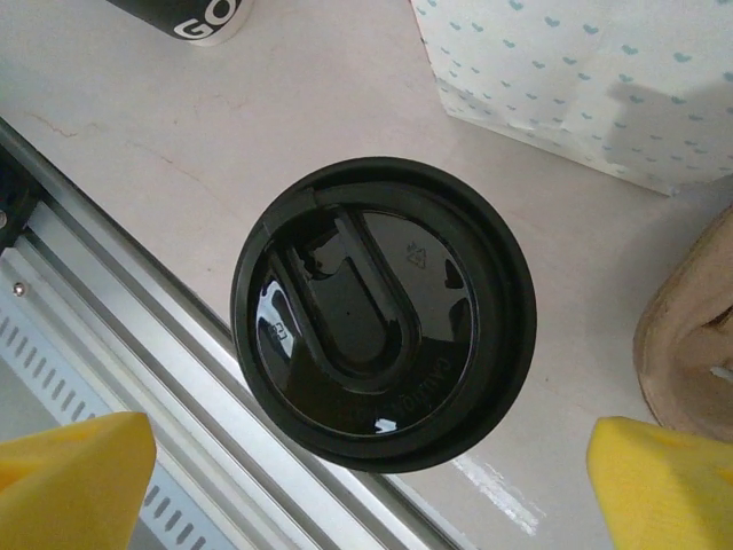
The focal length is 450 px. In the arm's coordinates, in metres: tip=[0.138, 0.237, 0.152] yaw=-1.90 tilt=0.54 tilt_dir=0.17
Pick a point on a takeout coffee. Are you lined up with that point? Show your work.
Takeout coffee: pixel (383, 312)
Where the gripper would land: (390, 410)
Gap right in the picture ≈ -0.002 m
Gap up in the picture ≈ 0.025 m
Picture right, in the arm's axes = (cos(yaw), sin(yaw)) = (cos(-1.90), sin(-1.90)) = (-0.323, -0.946)
Picture up, in the arm's axes = (-sin(yaw), cos(yaw)) = (0.946, -0.323)
Move = gap right × picture right + gap up × picture up = -0.002 × (-0.323, -0.946) + 0.025 × (0.946, -0.323) = (0.024, -0.006) m
New position = tip + move = (0.138, 0.237) + (0.024, -0.006) = (0.162, 0.231) m
Distance to move = √(0.024² + (-0.006)²) = 0.025 m
Lined up (within 0.02 m)? 0.025 ≥ 0.02, so no
